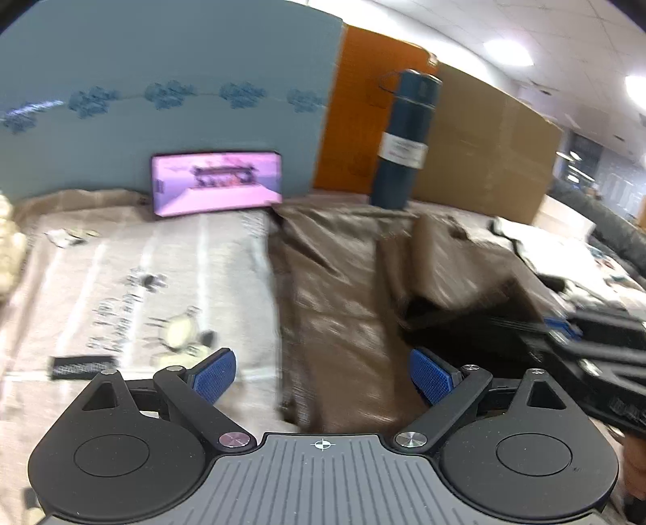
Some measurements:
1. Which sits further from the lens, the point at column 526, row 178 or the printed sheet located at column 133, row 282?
point at column 526, row 178
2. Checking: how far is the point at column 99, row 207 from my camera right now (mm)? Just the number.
242
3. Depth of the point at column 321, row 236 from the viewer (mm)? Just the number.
198
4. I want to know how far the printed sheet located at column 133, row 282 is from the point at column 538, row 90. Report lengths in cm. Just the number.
565
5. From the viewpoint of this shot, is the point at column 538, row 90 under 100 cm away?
No.
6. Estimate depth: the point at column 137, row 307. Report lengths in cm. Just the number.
16
